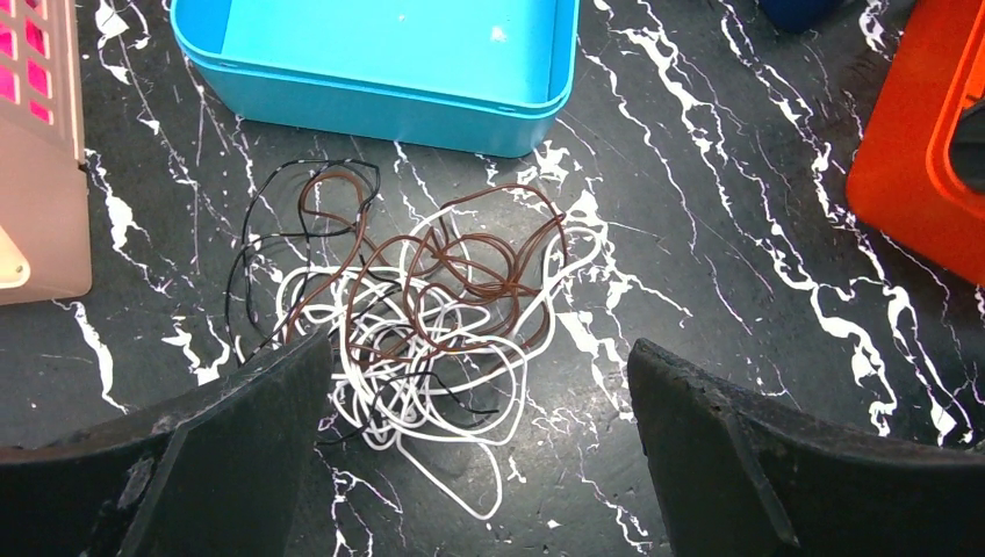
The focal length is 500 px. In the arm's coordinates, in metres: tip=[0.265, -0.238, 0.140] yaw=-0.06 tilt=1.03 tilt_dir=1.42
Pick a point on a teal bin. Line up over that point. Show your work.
Teal bin: pixel (436, 72)
Going straight down, the gripper lands at: (446, 348)
Offset right in the image ≈ -0.007 m
Offset up in the image ≈ 0.157 m
Image right, in the arm's axes = (cos(yaw), sin(yaw)) = (cos(-0.06), sin(-0.06)) = (0.998, -0.060)
Image up, in the arm's axes = (-sin(yaw), cos(yaw)) = (0.060, 0.998)
Move = offset right · image right + offset up · image up = -0.007 · (0.998, -0.060) + 0.157 · (0.060, 0.998) = (0.002, 0.157) m
New position = tip + move = (0.265, -0.238) + (0.002, 0.157) = (0.267, -0.081) m
Distance to move = √(0.002² + 0.157²) = 0.157 m
Lined up already (within 0.02 m)? 0.157 ≥ 0.02, so no
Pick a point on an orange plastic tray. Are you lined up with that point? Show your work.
Orange plastic tray: pixel (911, 197)
Going straight down, the gripper lands at: (446, 348)
Offset right in the image ≈ 0.255 m
Offset up in the image ≈ 0.084 m
Image right, in the arm's axes = (cos(yaw), sin(yaw)) = (cos(-0.06), sin(-0.06)) = (0.998, -0.060)
Image up, in the arm's axes = (-sin(yaw), cos(yaw)) = (0.060, 0.998)
Move = offset right · image right + offset up · image up = 0.255 · (0.998, -0.060) + 0.084 · (0.060, 0.998) = (0.260, 0.069) m
New position = tip + move = (0.265, -0.238) + (0.260, 0.069) = (0.525, -0.169) m
Distance to move = √(0.260² + 0.069²) = 0.269 m
Lined up (within 0.02 m)? 0.269 ≥ 0.02, so no
